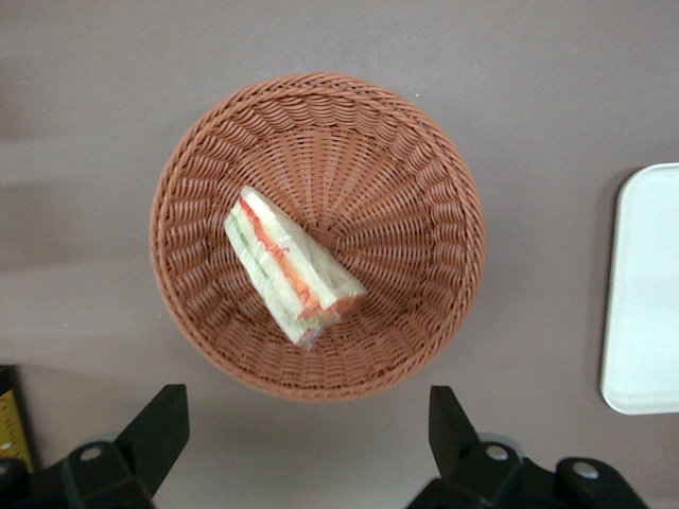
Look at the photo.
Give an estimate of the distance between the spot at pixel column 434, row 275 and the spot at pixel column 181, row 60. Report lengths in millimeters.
around 307 mm
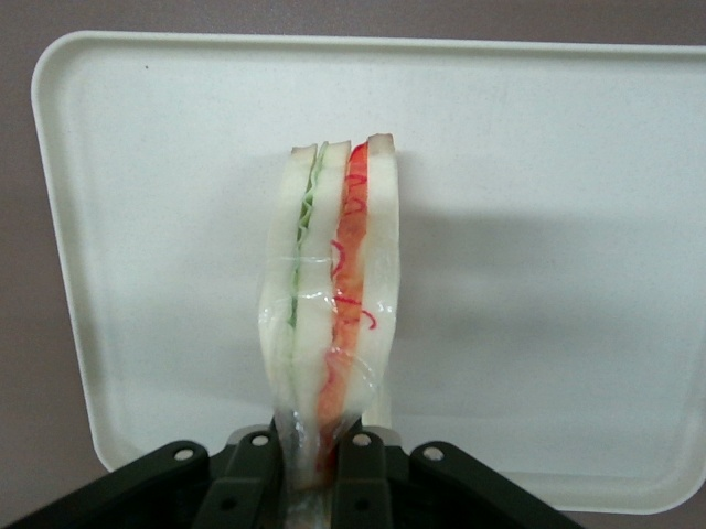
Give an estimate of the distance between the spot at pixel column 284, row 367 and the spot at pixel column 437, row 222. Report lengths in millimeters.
around 131 mm
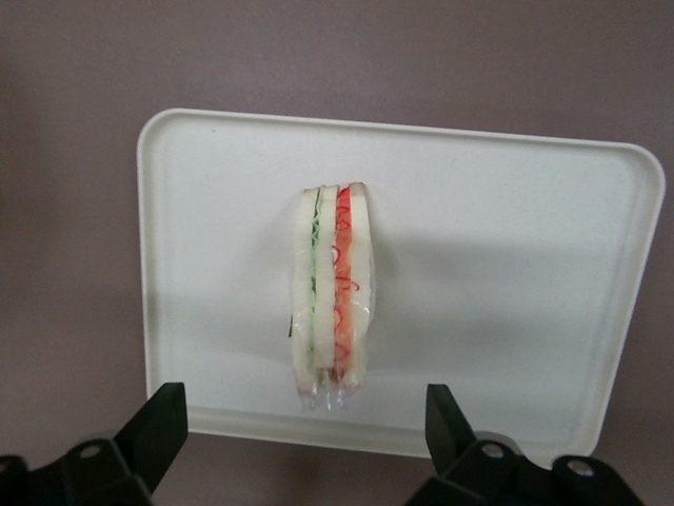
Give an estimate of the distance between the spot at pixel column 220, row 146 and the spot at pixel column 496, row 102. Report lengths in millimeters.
around 202 mm
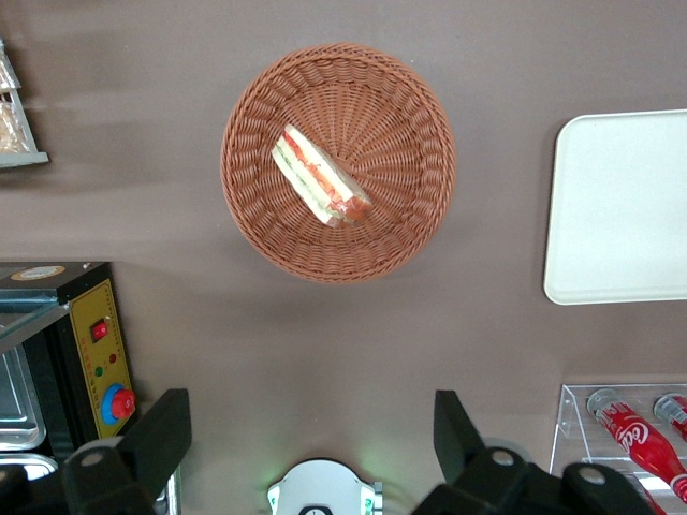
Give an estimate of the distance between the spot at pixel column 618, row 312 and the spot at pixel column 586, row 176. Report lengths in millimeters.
around 219 mm
